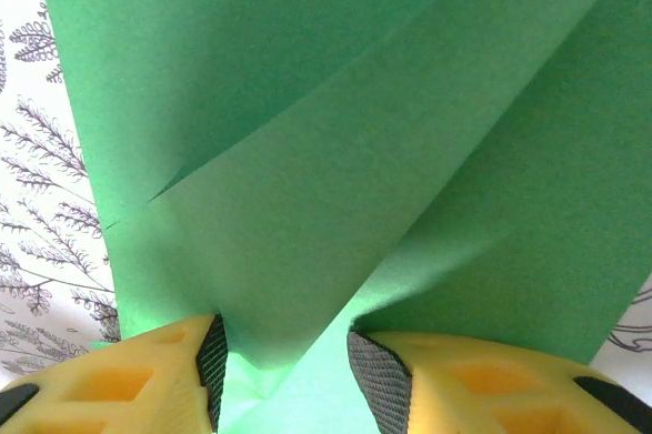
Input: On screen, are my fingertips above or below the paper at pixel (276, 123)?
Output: Below.
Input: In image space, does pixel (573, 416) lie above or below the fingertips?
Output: Below.
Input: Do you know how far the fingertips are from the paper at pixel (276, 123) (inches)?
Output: Around 2.0 inches.
